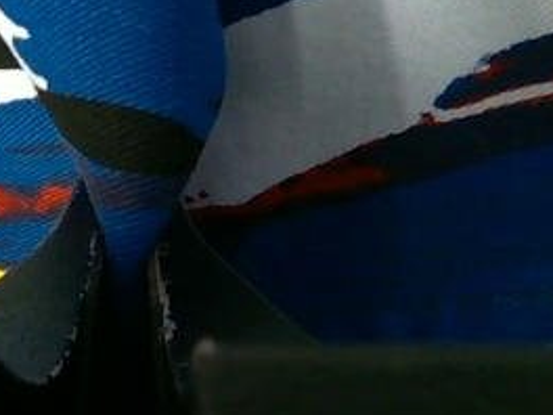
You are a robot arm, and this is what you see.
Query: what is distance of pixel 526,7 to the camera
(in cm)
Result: 13 cm
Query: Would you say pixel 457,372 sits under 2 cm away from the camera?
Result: No
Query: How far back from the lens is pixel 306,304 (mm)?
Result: 156 mm
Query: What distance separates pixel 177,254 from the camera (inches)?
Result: 4 in
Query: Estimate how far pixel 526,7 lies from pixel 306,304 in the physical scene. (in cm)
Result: 6 cm
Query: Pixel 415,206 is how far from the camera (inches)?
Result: 6 in
